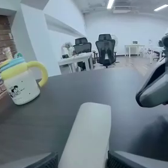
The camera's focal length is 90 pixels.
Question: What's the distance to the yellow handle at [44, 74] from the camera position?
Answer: Around 355 mm.

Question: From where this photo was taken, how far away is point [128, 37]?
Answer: Around 5083 mm.

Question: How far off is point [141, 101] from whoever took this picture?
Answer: Around 115 mm.

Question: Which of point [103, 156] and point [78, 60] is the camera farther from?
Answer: Point [78, 60].

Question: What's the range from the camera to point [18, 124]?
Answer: Around 196 mm.

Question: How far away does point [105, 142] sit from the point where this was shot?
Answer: Around 89 mm.

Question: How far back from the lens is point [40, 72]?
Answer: Around 882 mm.

